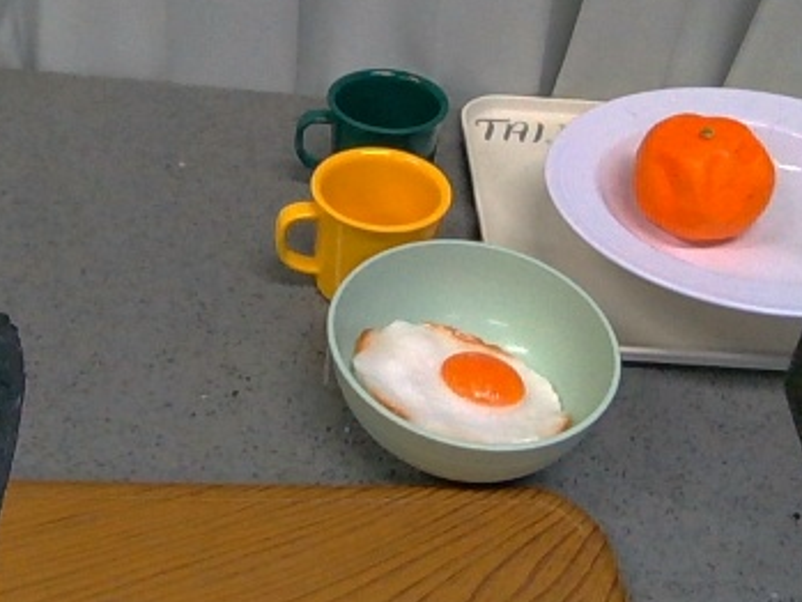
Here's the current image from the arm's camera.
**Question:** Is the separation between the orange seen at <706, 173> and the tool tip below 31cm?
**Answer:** no

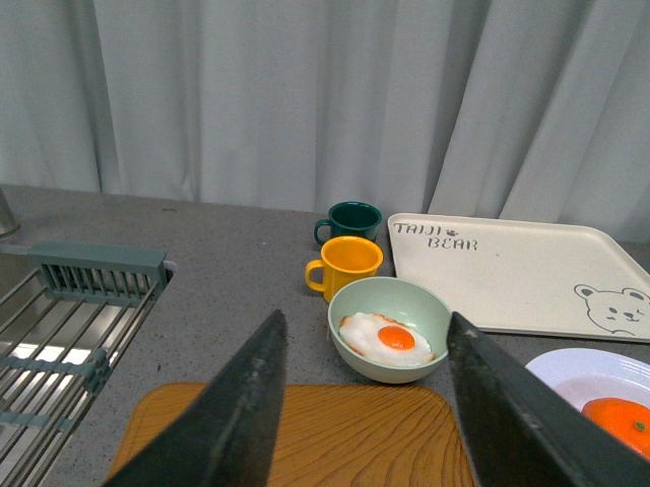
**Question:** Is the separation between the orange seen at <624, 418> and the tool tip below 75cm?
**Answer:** yes

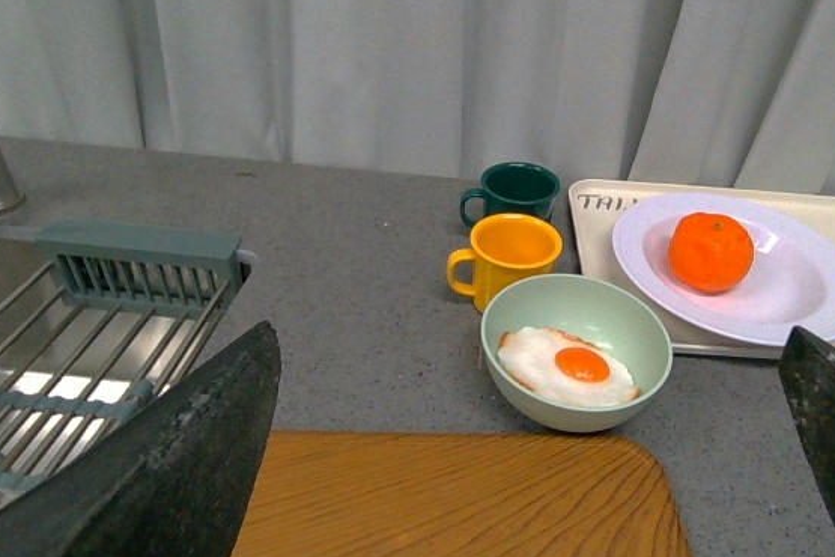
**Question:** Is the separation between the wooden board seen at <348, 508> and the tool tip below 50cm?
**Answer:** yes

